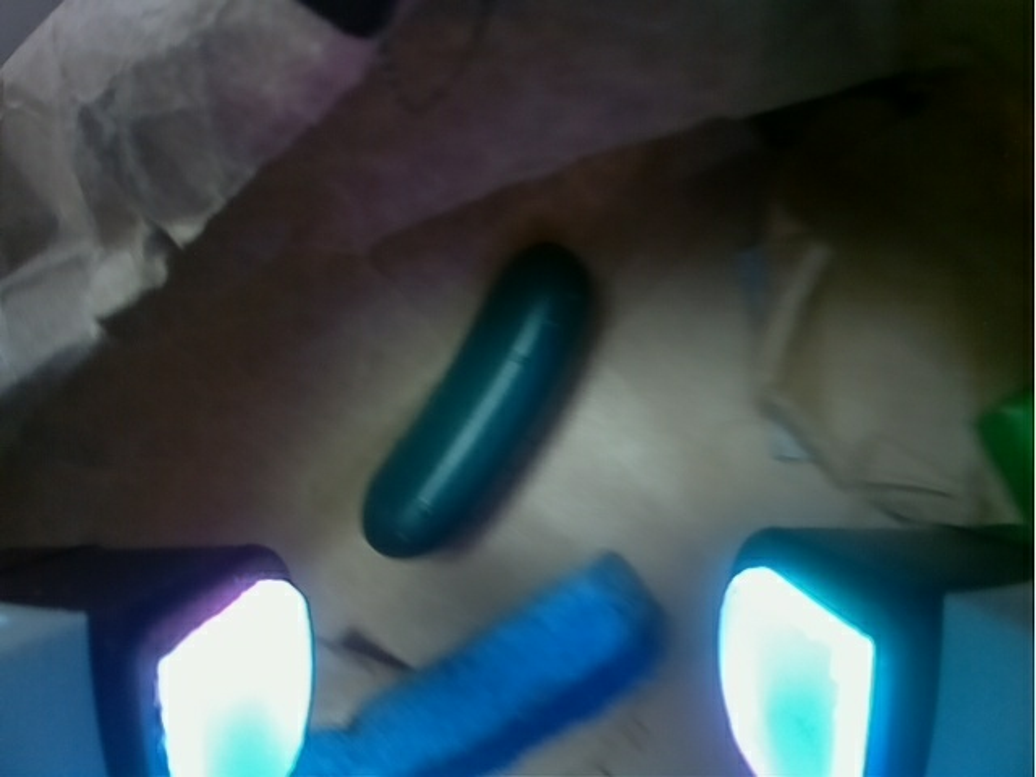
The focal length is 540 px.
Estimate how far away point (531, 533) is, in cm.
11.9
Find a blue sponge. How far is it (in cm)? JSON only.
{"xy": [502, 687], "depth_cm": 9.1}
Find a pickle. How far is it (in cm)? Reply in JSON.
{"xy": [478, 399], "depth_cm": 11.1}
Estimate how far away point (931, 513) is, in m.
0.099
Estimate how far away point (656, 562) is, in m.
0.112
